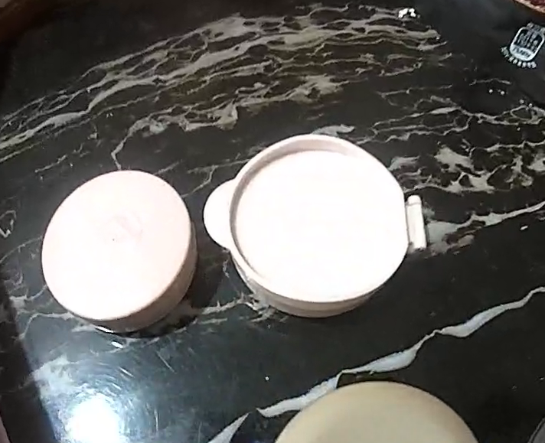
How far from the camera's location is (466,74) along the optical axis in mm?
210

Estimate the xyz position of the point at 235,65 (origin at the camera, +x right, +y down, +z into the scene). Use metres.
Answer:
(-0.019, -0.070, 0.204)

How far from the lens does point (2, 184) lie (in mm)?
177

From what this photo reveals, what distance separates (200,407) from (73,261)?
0.061 metres

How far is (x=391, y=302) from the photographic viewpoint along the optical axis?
15.6 centimetres

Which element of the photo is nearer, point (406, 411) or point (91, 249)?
point (406, 411)

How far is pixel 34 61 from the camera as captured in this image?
0.210 m

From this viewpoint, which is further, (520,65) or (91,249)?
(520,65)

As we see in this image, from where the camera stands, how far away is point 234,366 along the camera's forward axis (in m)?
0.145

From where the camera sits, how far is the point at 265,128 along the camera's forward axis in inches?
7.40

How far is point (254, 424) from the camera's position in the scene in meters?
0.137

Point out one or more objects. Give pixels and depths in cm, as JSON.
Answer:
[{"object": "wider pink lidded bowl", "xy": [322, 233], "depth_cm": 14.5}, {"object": "small pink cup", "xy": [119, 250], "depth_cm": 14.0}, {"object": "black marble counter", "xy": [309, 82], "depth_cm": 20.1}]

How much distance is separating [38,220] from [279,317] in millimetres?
102

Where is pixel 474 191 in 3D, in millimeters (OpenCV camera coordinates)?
(80, -14, 178)

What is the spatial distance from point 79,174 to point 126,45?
0.074 m

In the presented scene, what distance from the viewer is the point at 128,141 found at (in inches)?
7.28

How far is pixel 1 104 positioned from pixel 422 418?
0.729 feet

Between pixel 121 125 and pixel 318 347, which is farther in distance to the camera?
pixel 121 125
